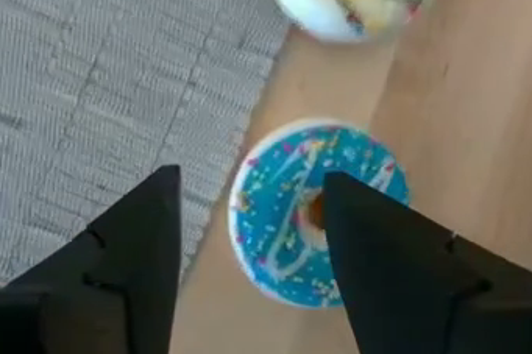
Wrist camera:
**Question:** Which way, and how far, should the hand shift sideways to be centered on the small blue donut? Measure in mm. Digits only. Count right as positive.
**Answer:** 17

**Question:** Advance the TCP 50 mm along its approach direction: would it remain short of the small blue donut? True or false?
**Answer:** False.

